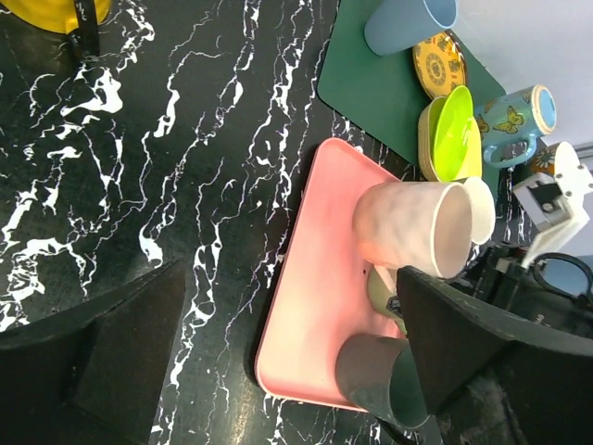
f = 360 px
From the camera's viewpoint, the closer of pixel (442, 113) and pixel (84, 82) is pixel (84, 82).
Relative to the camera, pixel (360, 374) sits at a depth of 0.39 metres.
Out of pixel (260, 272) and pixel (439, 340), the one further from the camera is pixel (260, 272).
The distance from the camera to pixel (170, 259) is 0.33 metres.
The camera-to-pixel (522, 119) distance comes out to 0.58 metres.
